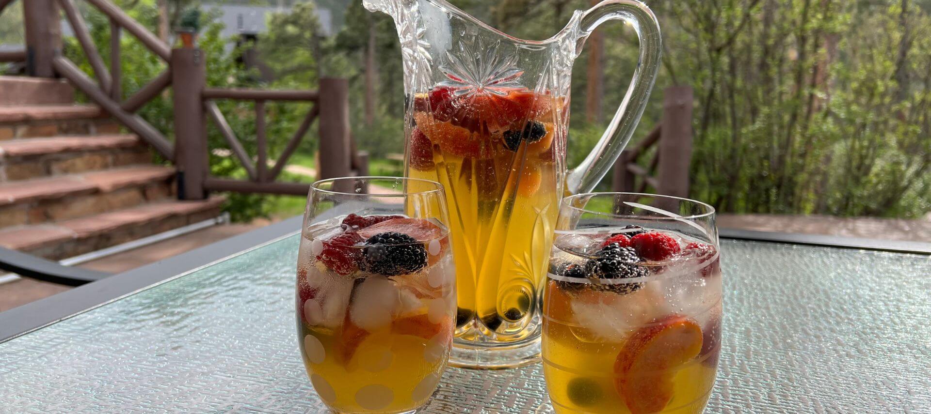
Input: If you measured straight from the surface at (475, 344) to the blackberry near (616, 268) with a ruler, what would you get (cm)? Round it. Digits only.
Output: 17
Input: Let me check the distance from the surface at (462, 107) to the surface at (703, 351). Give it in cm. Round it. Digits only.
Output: 21
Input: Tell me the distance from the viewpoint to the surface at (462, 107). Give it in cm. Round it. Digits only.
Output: 60
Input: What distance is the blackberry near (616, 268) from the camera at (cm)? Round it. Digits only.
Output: 46
